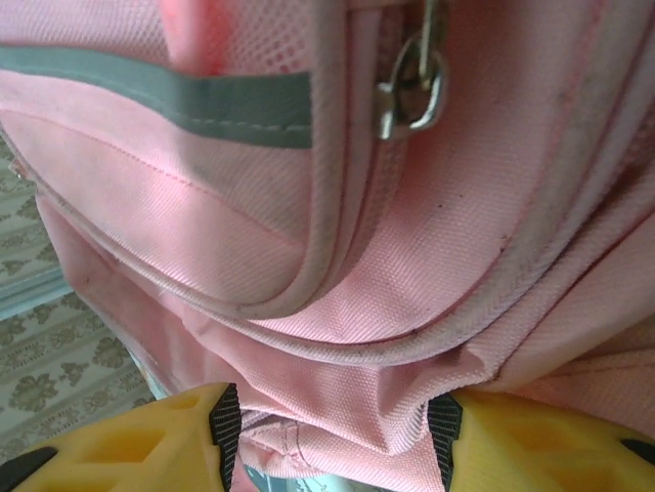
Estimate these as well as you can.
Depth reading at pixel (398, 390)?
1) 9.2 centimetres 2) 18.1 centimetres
1
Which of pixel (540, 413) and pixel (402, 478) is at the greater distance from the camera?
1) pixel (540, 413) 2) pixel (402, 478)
2
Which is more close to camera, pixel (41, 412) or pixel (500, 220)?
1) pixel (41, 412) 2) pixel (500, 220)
2
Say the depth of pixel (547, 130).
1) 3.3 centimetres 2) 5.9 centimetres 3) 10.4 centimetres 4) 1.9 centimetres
2
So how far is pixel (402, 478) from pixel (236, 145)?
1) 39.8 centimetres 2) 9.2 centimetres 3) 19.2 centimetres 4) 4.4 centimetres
2
